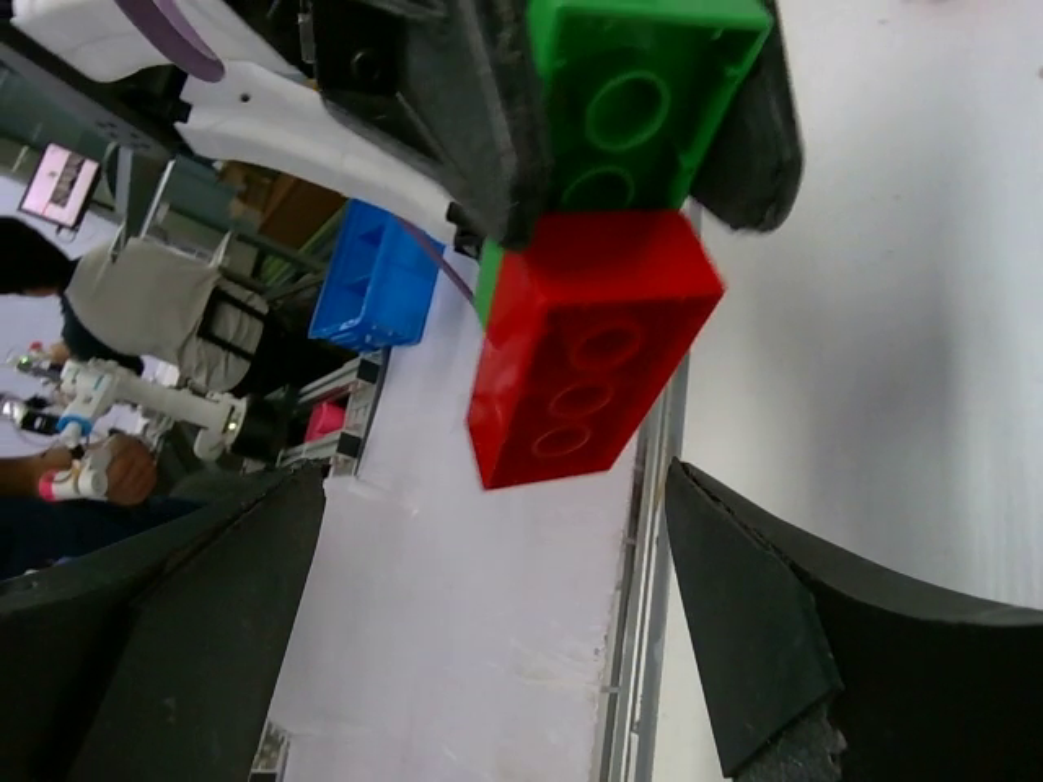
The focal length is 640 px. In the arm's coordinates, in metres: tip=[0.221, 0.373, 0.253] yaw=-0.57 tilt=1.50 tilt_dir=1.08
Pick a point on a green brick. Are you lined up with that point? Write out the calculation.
Green brick: pixel (642, 77)
Going straight down, the gripper lands at: (495, 471)
Offset right in the picture ≈ 0.079 m
Offset up in the picture ≈ 0.017 m
Picture right, in the arm's axes = (cos(yaw), sin(yaw)) = (cos(-0.57), sin(-0.57)) = (0.842, -0.540)
Picture up, in the arm's axes = (-sin(yaw), cos(yaw)) = (0.540, 0.842)
Move = offset right · picture right + offset up · picture up = 0.079 · (0.842, -0.540) + 0.017 · (0.540, 0.842) = (0.076, -0.028) m
New position = tip + move = (0.221, 0.373) + (0.076, -0.028) = (0.297, 0.345) m
Distance to move = √(0.076² + (-0.028)²) = 0.081 m
Lined up (within 0.02 m)? 0.081 ≥ 0.02, so no
